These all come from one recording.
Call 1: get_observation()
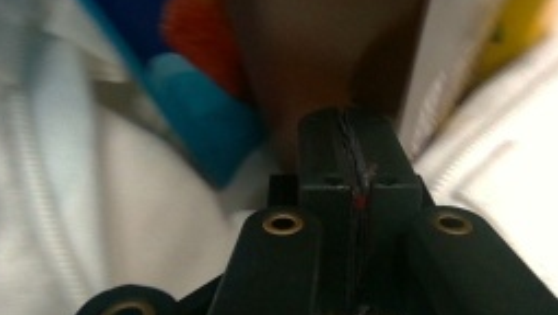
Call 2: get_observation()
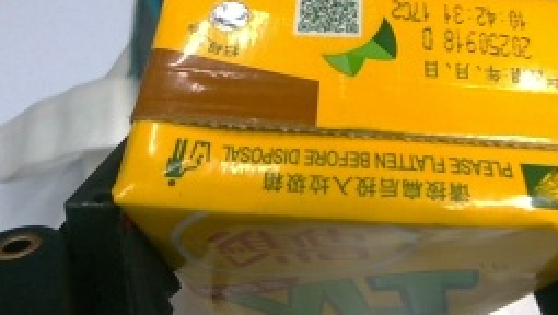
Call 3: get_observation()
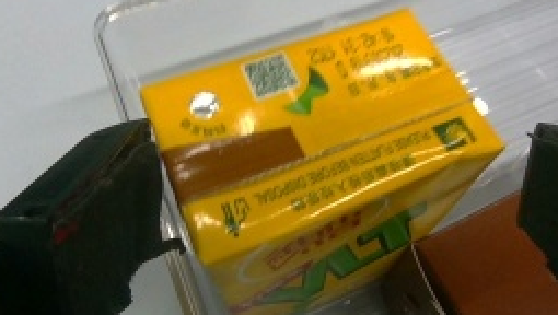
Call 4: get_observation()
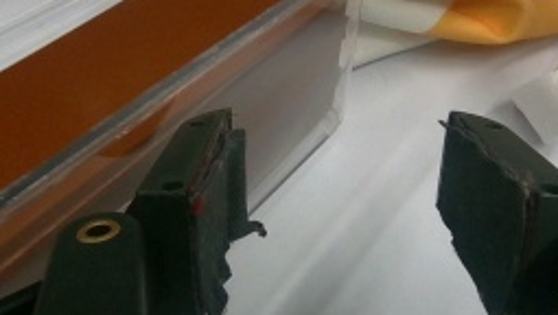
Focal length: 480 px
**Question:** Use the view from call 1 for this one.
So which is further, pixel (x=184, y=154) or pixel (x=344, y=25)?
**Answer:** pixel (x=184, y=154)

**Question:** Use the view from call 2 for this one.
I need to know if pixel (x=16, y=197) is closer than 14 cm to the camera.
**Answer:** no

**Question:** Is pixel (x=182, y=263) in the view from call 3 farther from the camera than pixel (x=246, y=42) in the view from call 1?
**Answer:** yes

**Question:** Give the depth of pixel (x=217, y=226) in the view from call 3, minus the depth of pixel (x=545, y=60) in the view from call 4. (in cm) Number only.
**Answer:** -12.9

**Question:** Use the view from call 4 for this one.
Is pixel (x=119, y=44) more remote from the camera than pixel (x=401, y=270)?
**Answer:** no

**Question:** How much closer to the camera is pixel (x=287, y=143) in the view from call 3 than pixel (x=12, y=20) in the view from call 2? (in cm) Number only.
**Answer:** 27.1

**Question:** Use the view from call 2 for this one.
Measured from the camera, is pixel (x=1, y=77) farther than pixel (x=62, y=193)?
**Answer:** yes

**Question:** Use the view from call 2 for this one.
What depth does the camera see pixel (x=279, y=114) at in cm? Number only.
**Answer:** 5.6

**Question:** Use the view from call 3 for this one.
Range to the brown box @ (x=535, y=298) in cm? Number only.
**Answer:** 12.9

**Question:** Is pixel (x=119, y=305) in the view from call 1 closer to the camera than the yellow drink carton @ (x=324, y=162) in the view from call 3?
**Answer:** yes

